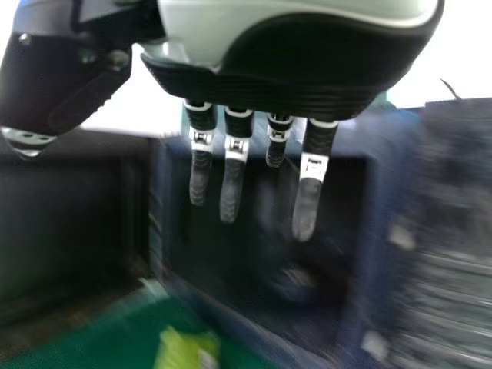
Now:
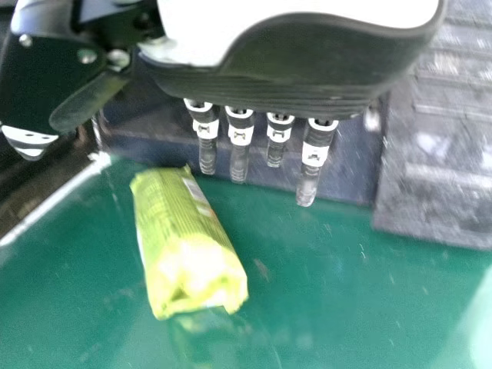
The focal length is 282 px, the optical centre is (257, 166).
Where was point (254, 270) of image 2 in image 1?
out of view
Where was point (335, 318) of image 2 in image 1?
out of view
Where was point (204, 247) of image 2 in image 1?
out of view
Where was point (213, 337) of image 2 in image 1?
out of view
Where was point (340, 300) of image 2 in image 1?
out of view
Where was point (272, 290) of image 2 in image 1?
out of view
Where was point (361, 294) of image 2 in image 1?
out of view
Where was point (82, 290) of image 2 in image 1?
out of view
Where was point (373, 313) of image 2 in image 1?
out of view
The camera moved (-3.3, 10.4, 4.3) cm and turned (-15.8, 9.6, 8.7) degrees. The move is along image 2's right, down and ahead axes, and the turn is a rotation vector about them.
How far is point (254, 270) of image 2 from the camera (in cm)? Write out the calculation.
Match in image 1: out of view, so can't triangulate
Estimated depth ~ 19.2 cm
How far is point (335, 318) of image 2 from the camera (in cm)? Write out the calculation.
Match in image 1: out of view, so can't triangulate
Estimated depth ~ 15.0 cm
